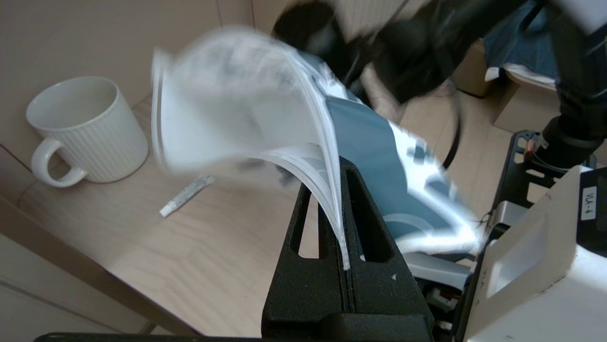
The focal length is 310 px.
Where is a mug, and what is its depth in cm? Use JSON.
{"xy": [87, 130], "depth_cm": 32.9}
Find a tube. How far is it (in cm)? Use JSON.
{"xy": [186, 195], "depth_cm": 37.2}
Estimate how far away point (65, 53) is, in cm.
39.5
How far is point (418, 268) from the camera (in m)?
0.828
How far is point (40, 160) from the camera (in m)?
0.322
